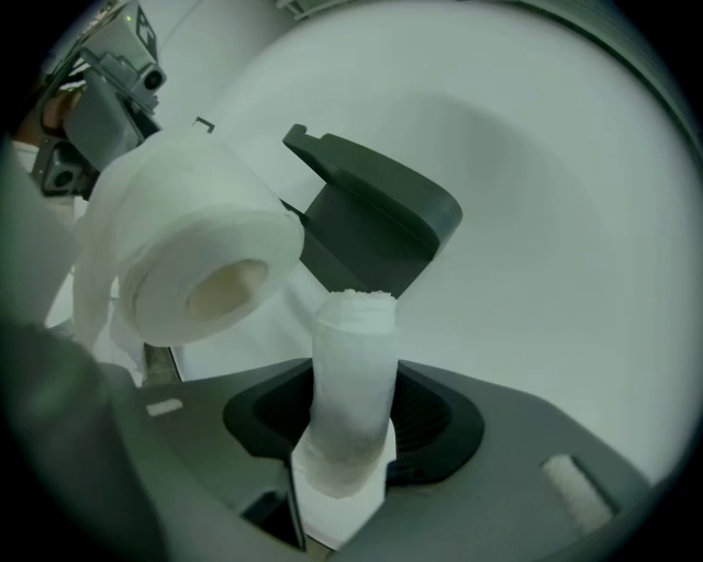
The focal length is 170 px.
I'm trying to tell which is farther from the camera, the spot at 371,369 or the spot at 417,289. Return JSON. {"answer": "spot at 417,289"}
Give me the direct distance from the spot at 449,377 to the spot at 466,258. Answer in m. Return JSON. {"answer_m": 0.117}
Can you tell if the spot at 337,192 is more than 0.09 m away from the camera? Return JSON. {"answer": true}
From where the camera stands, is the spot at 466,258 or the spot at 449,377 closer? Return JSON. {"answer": "spot at 449,377"}
